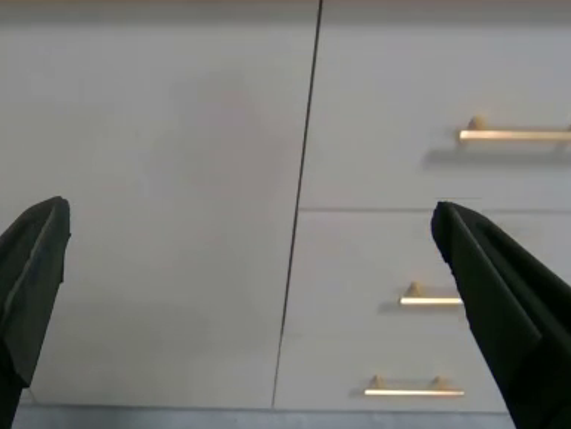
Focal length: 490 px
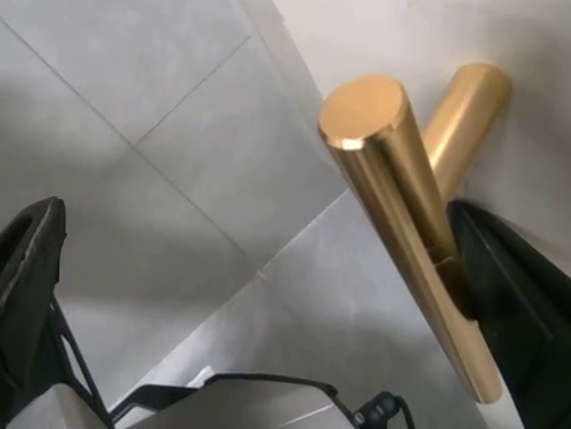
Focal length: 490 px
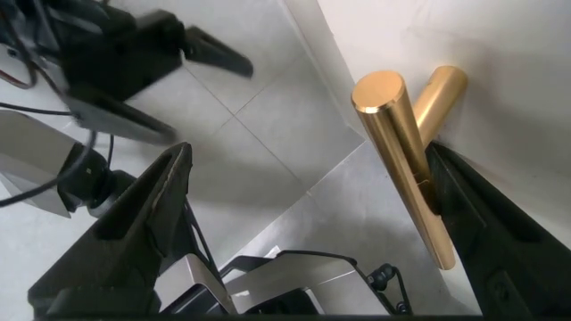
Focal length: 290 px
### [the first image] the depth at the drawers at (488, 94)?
0.419 m

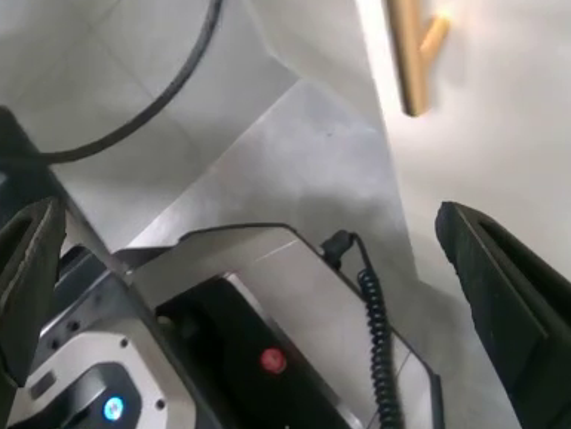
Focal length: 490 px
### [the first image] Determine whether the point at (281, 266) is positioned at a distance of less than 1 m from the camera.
yes

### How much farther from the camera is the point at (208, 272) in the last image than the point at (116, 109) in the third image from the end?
0.119 m

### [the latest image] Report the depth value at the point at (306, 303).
0.626 m

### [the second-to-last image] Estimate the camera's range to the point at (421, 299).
0.641 m

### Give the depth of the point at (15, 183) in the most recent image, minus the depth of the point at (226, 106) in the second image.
-0.093 m

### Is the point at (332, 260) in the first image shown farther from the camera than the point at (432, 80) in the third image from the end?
yes

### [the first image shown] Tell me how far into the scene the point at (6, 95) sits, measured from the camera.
0.369 m

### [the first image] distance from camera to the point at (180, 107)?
0.392 m

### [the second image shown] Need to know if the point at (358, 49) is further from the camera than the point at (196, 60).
no

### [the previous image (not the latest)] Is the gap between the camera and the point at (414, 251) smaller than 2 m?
yes

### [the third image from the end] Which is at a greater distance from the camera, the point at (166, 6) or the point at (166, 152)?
the point at (166, 152)

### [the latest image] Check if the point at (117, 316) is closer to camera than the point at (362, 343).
yes

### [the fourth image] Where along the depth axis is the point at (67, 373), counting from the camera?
0.417 m

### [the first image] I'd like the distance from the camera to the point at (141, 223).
0.477 m

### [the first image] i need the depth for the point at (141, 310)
0.578 m

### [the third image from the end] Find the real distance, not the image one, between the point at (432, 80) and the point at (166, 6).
0.289 m

